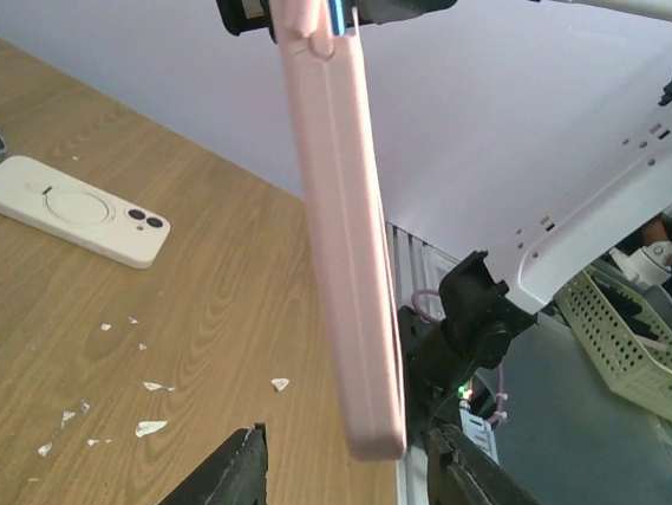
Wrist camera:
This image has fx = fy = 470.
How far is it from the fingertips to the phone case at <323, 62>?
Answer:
7.3 cm.
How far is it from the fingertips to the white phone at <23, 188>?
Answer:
42.8 cm.
